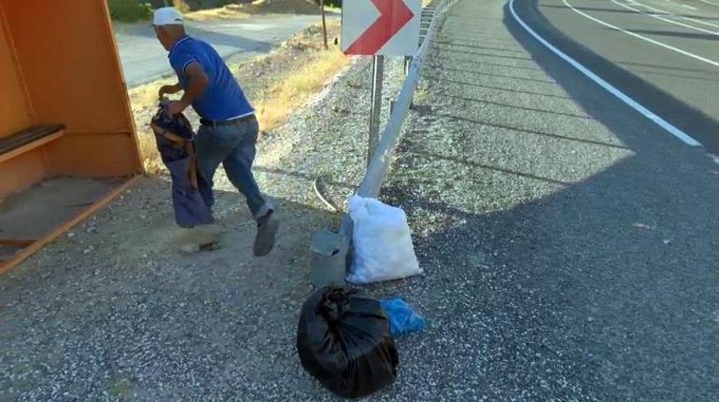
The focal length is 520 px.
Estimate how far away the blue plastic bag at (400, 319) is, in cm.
301.2
